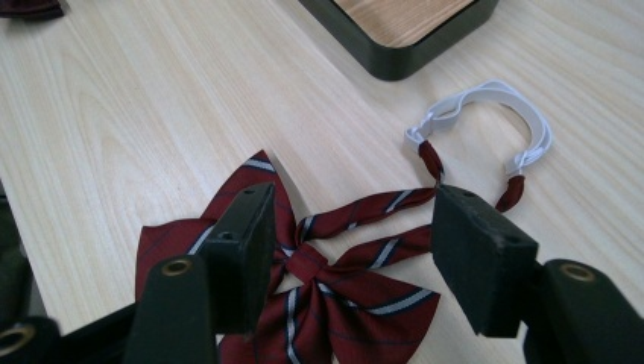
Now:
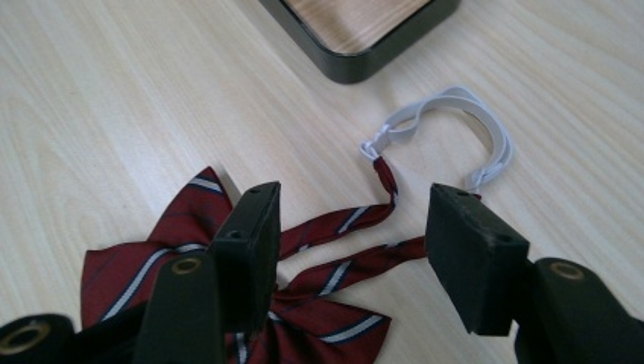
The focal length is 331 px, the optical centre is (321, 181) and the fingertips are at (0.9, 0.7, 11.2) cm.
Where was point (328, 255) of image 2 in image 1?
[376, 233]
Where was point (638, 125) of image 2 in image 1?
out of view
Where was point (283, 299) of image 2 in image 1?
[334, 271]
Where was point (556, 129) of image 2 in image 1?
[591, 121]
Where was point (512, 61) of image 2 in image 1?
[544, 61]
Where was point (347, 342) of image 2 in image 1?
[395, 314]
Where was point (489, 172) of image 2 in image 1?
[531, 155]
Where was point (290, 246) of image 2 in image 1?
[339, 224]
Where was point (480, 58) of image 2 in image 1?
[514, 59]
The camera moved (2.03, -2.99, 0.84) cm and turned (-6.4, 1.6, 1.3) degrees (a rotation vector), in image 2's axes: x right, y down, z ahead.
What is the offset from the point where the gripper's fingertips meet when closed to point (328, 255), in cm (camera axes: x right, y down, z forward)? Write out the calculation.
In image 1: (376, 233)
Lens distortion: small
Corrected for the turn = (376, 233) rotated by (6.4, -1.6, -1.3) degrees = (367, 194)
Parallax in y = 194 − 255 = -61 px
Pixels from centre = 194 − 181 = 13 px
Depth = (focal length × move down − pixels from centre × move ahead) ÷ parallax = (331 × (-2.99) − 13 × 0.84) ÷ (-61) = (-989.69 − 10.92) ÷ (-61) = -1000.61 ÷ (-61) = 16.4 cm
Right of the camera = (x − centre x) × depth ÷ focal length = (328 − 321) × 16.4 ÷ 331 = 0.3 cm
Down from the camera = (y − centre y) × depth ÷ focal length = (255 − 181) × 16.4 ÷ 331 = 3.7 cm
From the fingertips = (right, down, depth) − fingertips = (0.3, 3.7, 16.4) − (0.9, 0.7, 11.2) = (-0.6, 3.0, 5.2) cm
Between the fingers? no
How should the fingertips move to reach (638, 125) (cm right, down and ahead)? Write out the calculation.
In image 1: out of view, so can't triangulate
Depth ≈ 17.0 cm
Right of the camera = (x − centre x) × depth ÷ focal length = (638 − 321) × 17.0 ÷ 331 = 16.3 cm
Down from the camera = (y − centre y) × depth ÷ focal length = (125 − 181) × 17.0 ÷ 331 = -2.9 cm
From the fingertips = (right, down, depth) − fingertips = (16.3, -2.9, 17.0) − (0.9, 0.7, 11.2) = (15.4, -3.6, 5.8) cm
Between the fingers? no
